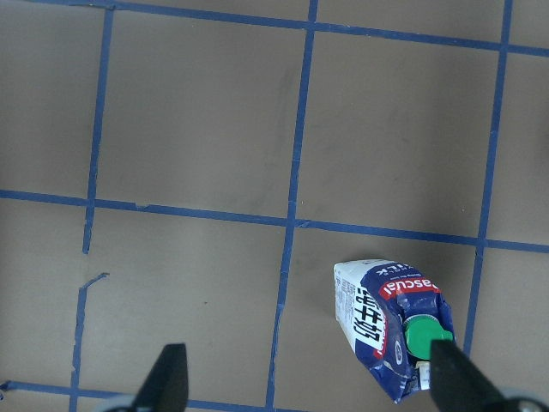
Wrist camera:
### Looking at the image, how far left or right of the fingertips is the milk at 382,322 (centimeters)?
Right: 8.1 centimeters

### How far ahead along the tool axis is the milk at 382,322 from the TCP (centimeters)?
18.6 centimeters

